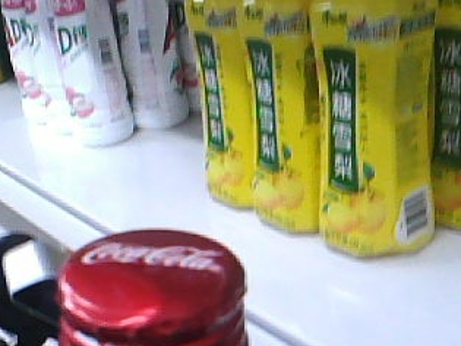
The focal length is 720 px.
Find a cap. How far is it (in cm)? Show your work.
Location: (154, 333)
Endpoints: (62, 321), (244, 317)
Apparent size = sqrt((244 - 62)^2 + (321 - 317)^2) = 182 px
Actual size ≈ 2.4 cm
Distance from the camera = focal length * actual size / apparent size = 720 * 2.4 / 182 = 9.5 cm
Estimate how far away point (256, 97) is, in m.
0.467
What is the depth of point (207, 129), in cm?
53.3
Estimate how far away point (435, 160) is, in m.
0.448
